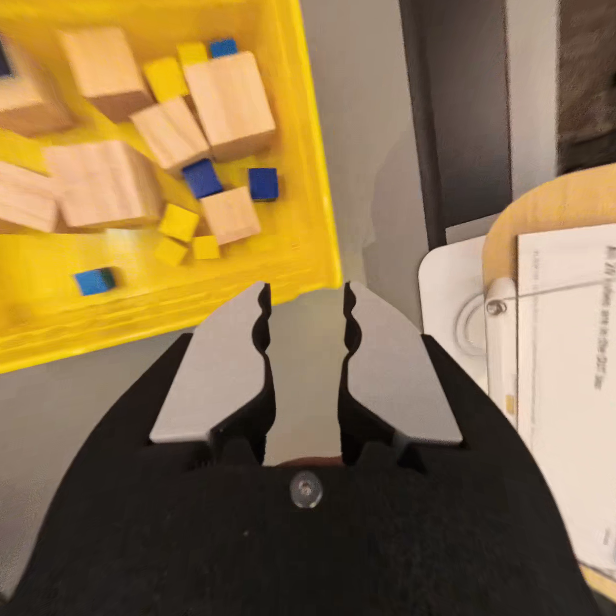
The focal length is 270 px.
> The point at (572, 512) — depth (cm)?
21.6
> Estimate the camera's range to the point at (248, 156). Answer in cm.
24.2
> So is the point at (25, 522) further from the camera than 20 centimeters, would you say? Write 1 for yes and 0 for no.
1
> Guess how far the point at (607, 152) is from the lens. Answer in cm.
112.2
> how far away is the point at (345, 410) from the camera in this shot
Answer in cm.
7.4
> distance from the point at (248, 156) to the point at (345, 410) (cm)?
24.5
